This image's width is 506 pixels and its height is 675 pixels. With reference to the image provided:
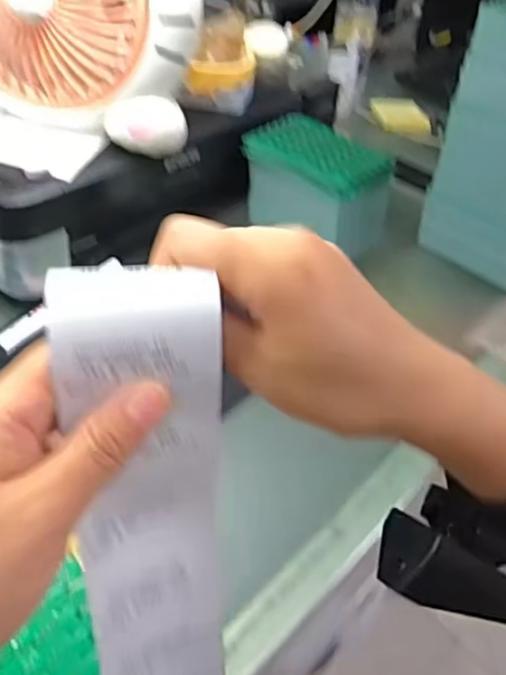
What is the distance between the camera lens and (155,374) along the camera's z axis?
0.734 feet

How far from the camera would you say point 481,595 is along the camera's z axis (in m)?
0.272

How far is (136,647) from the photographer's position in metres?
0.284

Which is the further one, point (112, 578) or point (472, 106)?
point (472, 106)

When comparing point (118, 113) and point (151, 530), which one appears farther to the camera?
point (118, 113)

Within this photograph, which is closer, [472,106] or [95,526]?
[95,526]

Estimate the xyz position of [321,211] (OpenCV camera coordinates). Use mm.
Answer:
(71, -133, 643)

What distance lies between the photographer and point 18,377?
214 mm

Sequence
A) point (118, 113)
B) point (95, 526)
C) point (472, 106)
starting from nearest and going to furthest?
point (95, 526) < point (118, 113) < point (472, 106)

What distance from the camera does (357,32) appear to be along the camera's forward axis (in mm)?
902

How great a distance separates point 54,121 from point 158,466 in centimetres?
43.1

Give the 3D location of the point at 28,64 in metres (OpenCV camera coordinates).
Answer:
(-0.200, -0.246, 0.545)

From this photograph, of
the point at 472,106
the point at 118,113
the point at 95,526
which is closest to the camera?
the point at 95,526

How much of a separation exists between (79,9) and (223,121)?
0.661 ft

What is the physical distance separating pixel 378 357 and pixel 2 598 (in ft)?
0.450

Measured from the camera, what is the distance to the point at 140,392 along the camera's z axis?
8.73 inches

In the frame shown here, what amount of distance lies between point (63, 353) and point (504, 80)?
53.2 cm

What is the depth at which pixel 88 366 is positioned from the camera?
0.218 meters

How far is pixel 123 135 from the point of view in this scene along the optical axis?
1.827ft

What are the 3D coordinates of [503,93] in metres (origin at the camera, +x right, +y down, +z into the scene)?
(0.241, -0.235, 0.579)

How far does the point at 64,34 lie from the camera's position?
1.707ft

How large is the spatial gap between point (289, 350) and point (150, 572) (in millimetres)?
115

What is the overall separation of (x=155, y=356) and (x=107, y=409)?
0.94 inches
